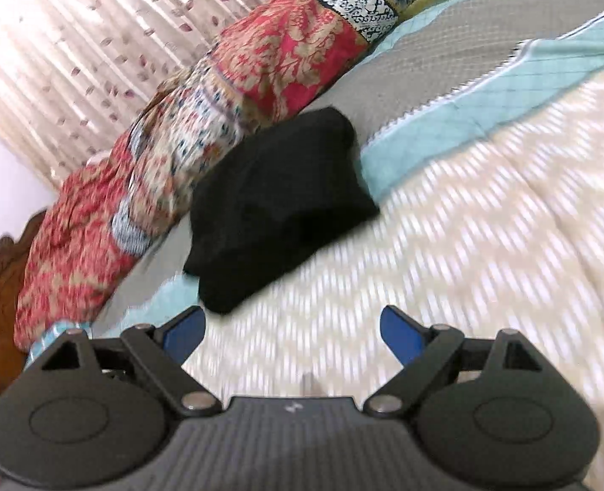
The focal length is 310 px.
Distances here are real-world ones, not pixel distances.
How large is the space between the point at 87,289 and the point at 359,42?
0.879 m

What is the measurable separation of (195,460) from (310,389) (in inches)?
6.76

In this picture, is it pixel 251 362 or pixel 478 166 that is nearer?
pixel 478 166

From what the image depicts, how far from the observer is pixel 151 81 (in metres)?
0.985

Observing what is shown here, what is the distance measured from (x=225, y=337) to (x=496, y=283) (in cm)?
24.8

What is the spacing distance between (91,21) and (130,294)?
102.1 centimetres

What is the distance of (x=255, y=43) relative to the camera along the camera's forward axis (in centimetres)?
47.9

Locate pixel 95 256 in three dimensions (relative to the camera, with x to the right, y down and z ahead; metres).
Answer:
(-0.557, 0.033, 0.723)

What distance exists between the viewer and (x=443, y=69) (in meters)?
0.286

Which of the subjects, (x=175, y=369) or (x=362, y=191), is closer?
(x=175, y=369)

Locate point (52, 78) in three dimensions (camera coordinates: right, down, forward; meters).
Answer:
(-0.986, -0.656, 0.820)

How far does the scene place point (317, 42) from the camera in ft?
1.525

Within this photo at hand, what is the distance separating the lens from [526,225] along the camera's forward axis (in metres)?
0.146

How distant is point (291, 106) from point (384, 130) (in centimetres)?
29.8

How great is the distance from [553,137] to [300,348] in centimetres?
23.9

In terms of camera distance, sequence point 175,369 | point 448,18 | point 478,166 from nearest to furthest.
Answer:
1. point 175,369
2. point 478,166
3. point 448,18

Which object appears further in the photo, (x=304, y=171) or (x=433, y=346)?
(x=304, y=171)

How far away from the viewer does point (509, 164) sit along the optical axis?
175 mm

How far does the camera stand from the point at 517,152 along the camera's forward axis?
0.570ft

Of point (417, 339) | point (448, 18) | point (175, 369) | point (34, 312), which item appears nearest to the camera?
point (175, 369)

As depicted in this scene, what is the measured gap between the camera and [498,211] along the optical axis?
0.165 meters

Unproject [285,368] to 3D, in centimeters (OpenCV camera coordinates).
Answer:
(-1.2, 9.3, 22.7)

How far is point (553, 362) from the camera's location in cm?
10.0
